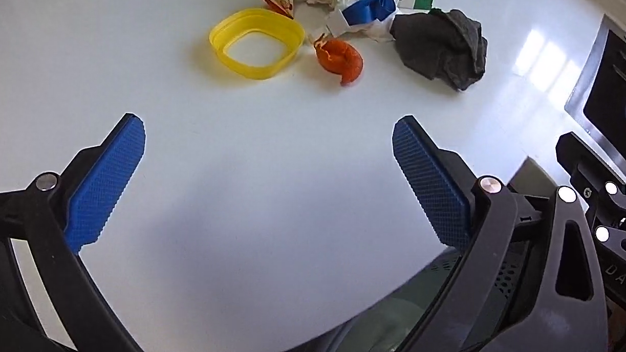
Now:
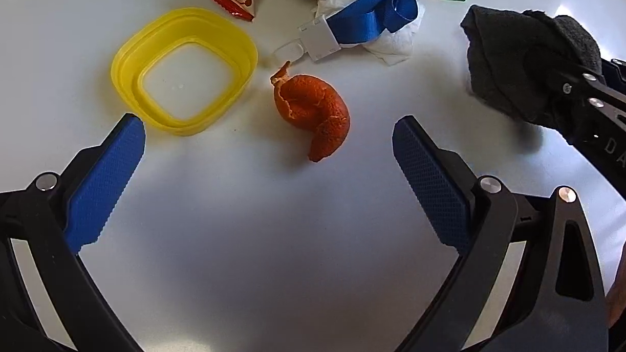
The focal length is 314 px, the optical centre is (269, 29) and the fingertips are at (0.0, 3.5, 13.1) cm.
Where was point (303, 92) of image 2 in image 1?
[335, 46]
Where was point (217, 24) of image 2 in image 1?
[273, 18]
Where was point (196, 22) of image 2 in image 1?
[258, 18]
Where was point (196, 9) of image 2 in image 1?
[258, 9]
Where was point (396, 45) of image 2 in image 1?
[384, 29]
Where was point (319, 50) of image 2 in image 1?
[338, 30]
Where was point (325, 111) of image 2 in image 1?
[348, 55]
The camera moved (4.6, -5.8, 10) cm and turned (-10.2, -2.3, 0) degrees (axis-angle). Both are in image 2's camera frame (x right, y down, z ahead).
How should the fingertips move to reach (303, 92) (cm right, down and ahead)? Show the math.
Match in image 1: (335, 46)
Lens distortion: small
Corrected for the turn = (335, 46) rotated by (10.2, 2.3, 0) degrees = (349, -10)
Disparity in y = -10 - 92 = -102 px
Pixels from centre = -10 - 29 = -39 px
Depth = (focal length * move down - pixels from centre * move ahead) / disparity = (314 * (-5.8) - (-39) * 10) / (-102) = (-1821.2 - (-390)) / (-102) = -1431.2 / (-102) = 14.0 cm
Right of the camera = (x - centre x) * depth / focal length = (303 - 269) * 14.0 / 314 = 1.5 cm
Down from the camera = (y - centre y) * depth / focal length = (92 - 29) * 14.0 / 314 = 2.8 cm
Offset = (right, down, depth) - fingertips = (1.5, 2.8, 14.0) - (0.0, 3.5, 13.1) = (1.5, -0.7, 0.9) cm
Would closing now pinch that exact spot? maybe
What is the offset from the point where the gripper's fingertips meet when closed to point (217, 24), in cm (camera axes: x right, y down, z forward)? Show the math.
Match in image 1: (273, 18)
Lens distortion: small
Corrected for the turn = (273, 18) rotated by (10.2, 2.3, 0) degrees = (286, -39)
Disparity in x = 286 - 217 = 69 px
Pixels from centre = 286 - 269 = 17 px
Depth = (focal length * move right - pixels from centre * move ahead) / disparity = (314 * 4.6 - 17 * 10) / 69 = (1444.4 - 170) / 69 = 1274.4 / 69 = 18.5 cm
Right of the camera = (x - centre x) * depth / focal length = (217 - 269) * 18.5 / 314 = -3.1 cm
Down from the camera = (y - centre y) * depth / focal length = (24 - 29) * 18.5 / 314 = -0.3 cm
Offset = (right, down, depth) - fingertips = (-3.1, -0.3, 18.5) - (0.0, 3.5, 13.1) = (-3.1, -3.8, 5.4) cm
Would closing now pinch that exact spot? no
